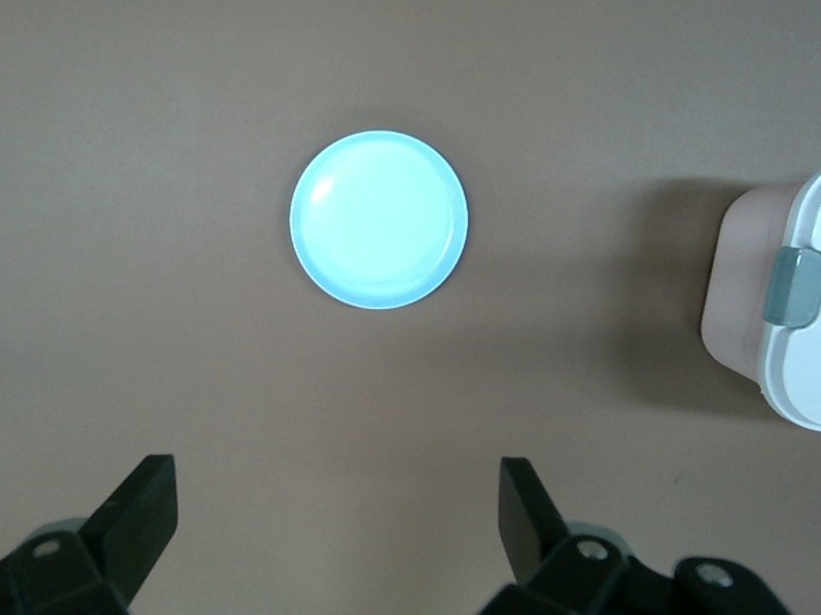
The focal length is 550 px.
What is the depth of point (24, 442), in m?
0.621
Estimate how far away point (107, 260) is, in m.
0.596
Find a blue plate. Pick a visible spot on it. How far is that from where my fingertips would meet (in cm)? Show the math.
Where the fingertips would meet: pixel (337, 488), depth ≈ 16.4 cm
Blue plate: pixel (379, 221), depth ≈ 58.9 cm
Forward = object depth − fingertip depth = 58.9 − 16.4 = 42.5 cm
Right of the fingertips ≈ 1.8 cm
Down from the fingertips ≈ -12.6 cm
Distance = √(forward² + right² + down²) = √(42.5² + 1.8² + (-12.6)²) = 44.4 cm
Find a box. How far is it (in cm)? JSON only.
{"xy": [770, 302], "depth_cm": 45.3}
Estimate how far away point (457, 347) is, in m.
0.609
